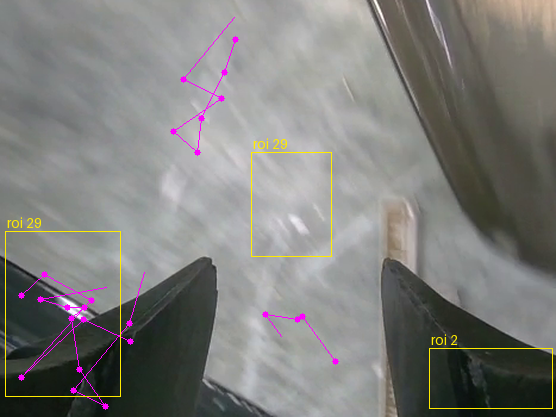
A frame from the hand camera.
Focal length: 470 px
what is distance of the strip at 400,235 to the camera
26.8 centimetres
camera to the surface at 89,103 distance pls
31.6 centimetres
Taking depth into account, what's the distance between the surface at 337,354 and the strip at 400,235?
9.0 centimetres
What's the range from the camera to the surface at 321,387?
30.8 centimetres
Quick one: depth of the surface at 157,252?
32.5 centimetres
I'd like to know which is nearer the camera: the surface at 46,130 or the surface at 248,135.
the surface at 248,135
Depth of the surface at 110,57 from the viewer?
30.4 centimetres
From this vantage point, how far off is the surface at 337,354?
29.9 centimetres
